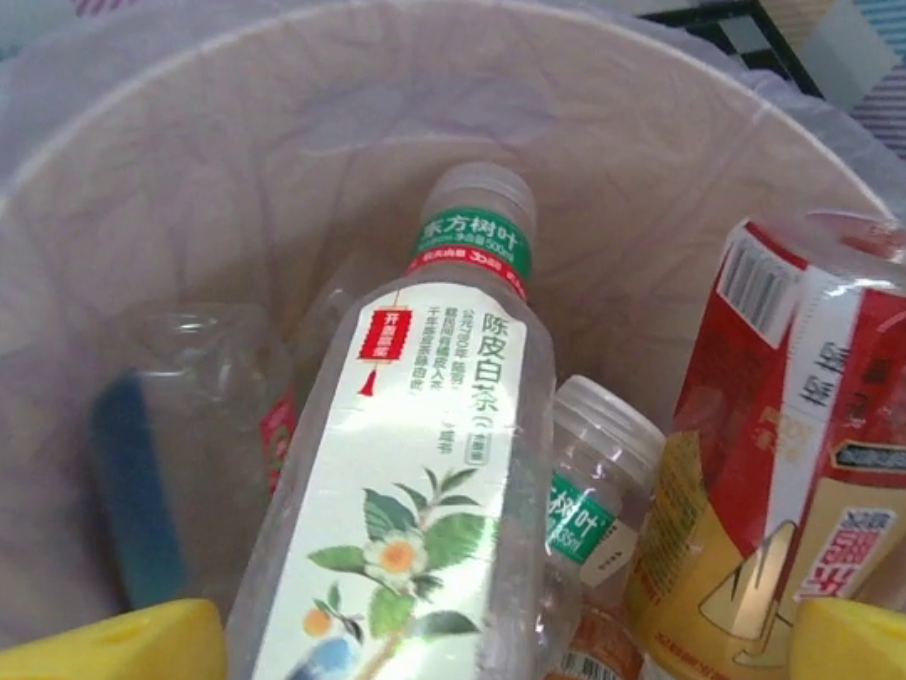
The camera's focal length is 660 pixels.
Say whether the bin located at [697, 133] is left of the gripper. No.
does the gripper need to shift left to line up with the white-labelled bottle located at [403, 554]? Yes.
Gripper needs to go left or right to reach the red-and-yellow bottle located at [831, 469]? right
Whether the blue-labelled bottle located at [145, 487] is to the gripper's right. No.
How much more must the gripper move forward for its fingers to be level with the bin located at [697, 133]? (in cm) 15.3
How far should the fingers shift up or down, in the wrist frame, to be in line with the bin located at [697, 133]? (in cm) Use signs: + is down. -5.3
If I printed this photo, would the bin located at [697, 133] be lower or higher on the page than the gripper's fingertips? Higher.
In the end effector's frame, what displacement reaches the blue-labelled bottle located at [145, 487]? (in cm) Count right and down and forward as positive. -10.0, 3.3, 8.4
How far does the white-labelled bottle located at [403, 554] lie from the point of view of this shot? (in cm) 12.9
